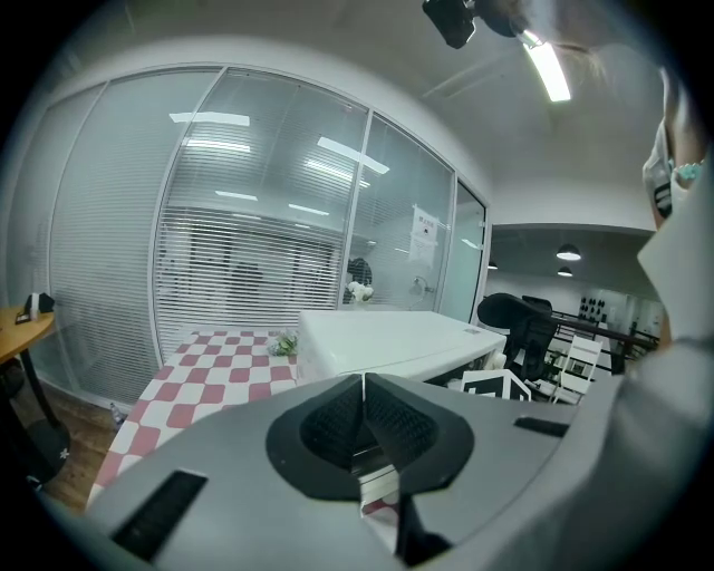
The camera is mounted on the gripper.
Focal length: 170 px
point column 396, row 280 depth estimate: 125.0 centimeters
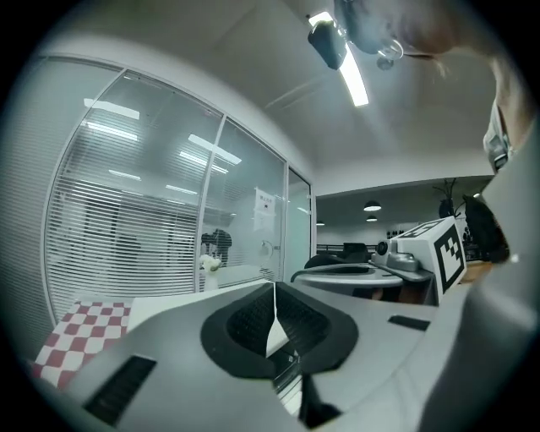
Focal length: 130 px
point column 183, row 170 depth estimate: 79.8 centimeters
